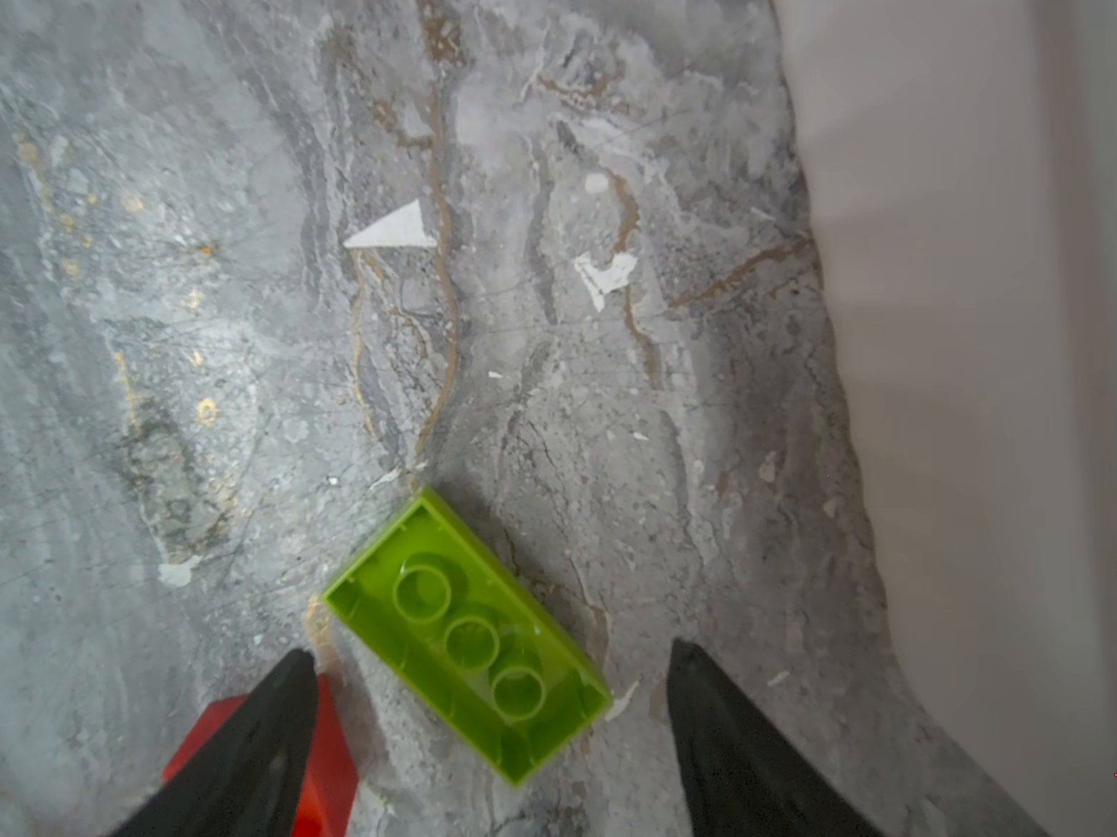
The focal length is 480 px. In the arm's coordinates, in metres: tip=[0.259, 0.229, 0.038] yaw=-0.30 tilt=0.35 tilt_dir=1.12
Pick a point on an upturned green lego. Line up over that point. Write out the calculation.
Upturned green lego: pixel (466, 638)
Spot straight below the gripper: (495, 634)
Error right in the picture: about -0.007 m
Error up in the picture: about -0.002 m
Picture right, in the arm's axes = (cos(yaw), sin(yaw)) = (cos(-0.30), sin(-0.30)) = (0.955, -0.296)
Picture up, in the arm's axes = (-sin(yaw), cos(yaw)) = (0.296, 0.955)
Move = error right * picture right + error up * picture up = -0.007 * (0.955, -0.296) + (-0.002) * (0.296, 0.955) = (-0.007, 0.000) m
New position = tip + move = (0.259, 0.229) + (-0.007, 0.000) = (0.252, 0.229) m
Distance to move = sqrt((-0.007)^2 + 0.000^2) = 0.007 m
Already lined up (within 0.02 m)? 0.007 < 0.02, so yes
